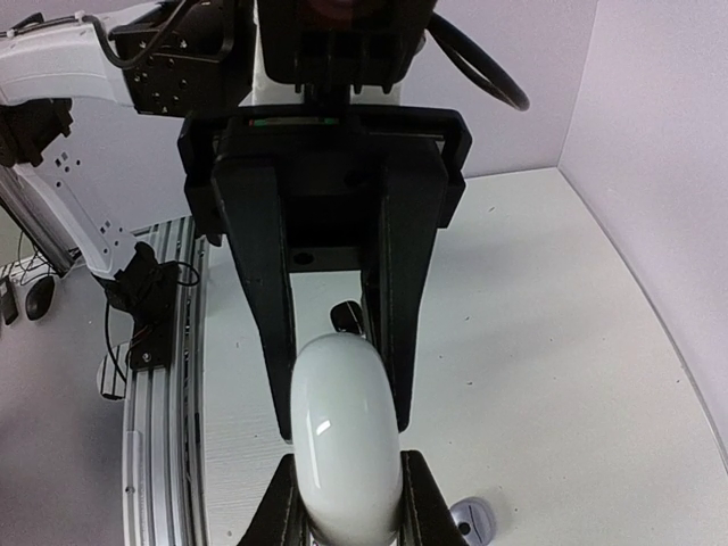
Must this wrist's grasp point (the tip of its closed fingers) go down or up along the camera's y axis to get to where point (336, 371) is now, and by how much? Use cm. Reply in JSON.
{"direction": "up", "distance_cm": 3.2}

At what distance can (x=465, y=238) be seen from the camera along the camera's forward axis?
63.2 centimetres

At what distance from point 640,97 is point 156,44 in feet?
2.093

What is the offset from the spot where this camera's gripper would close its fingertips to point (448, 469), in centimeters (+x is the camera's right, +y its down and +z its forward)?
(11.1, 18.1, 32.5)

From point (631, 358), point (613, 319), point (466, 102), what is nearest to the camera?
point (631, 358)

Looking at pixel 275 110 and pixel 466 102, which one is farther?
pixel 466 102

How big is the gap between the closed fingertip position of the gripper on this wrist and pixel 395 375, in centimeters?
2.8

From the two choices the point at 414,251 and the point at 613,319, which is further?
the point at 613,319

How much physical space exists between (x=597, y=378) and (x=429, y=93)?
499 mm

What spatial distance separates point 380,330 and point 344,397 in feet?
0.116

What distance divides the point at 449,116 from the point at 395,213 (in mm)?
49

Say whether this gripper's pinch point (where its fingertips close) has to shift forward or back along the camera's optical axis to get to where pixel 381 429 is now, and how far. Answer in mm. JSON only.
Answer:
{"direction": "back", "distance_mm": 19}

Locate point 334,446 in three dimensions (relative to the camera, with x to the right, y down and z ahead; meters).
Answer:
(-0.004, 0.033, 0.071)

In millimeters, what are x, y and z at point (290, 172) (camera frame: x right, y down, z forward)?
(-20, -31, 116)

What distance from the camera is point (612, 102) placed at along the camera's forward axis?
523 mm

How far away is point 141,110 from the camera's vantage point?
0.638 feet

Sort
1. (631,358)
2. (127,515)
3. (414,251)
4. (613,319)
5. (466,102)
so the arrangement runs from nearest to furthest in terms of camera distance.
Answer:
(414,251), (127,515), (631,358), (613,319), (466,102)

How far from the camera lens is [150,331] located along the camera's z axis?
21.44 inches

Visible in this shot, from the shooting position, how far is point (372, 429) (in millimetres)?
74

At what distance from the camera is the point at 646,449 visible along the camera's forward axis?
38.7cm

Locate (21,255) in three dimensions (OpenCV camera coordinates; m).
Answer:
(-0.785, -0.043, 0.683)

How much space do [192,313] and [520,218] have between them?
0.579 m

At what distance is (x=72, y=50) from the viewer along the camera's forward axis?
177mm

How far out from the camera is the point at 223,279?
2.038 ft

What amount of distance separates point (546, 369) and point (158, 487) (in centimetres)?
54.1

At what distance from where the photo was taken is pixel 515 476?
15.80 inches

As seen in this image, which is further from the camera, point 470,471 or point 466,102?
point 466,102
